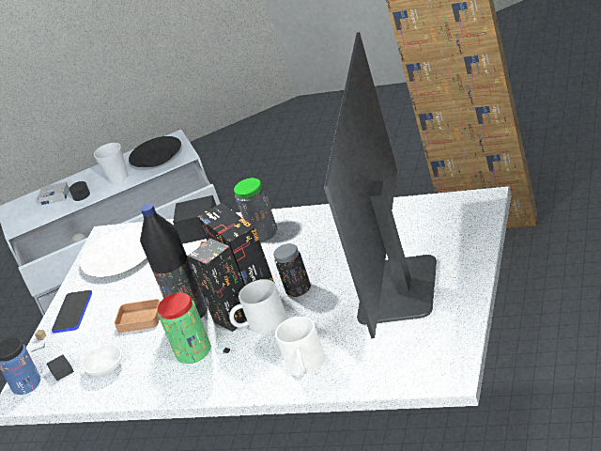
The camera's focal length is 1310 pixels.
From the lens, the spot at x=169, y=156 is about 13.8 feet away.
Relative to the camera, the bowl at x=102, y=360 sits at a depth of 10.0 feet.
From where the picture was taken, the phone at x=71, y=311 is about 10.6 feet away.
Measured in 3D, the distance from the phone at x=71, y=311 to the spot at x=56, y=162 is 7.2 feet.
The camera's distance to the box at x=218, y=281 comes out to 9.6 feet.
